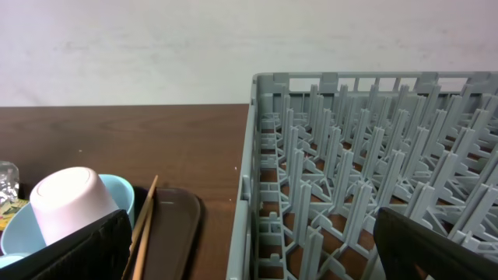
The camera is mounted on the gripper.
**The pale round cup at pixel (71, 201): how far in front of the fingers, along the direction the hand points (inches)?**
4.3 in.

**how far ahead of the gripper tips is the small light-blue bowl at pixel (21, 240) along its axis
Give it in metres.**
0.113 m.

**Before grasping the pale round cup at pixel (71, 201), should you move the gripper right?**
No.

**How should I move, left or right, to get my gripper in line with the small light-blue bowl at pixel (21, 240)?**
Left.

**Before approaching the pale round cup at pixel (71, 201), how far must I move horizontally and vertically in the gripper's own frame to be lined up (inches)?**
Left by 6.2 in, down by 2.9 in.

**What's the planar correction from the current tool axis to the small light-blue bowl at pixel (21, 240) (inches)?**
Left by 9.0 in, down by 5.0 in.

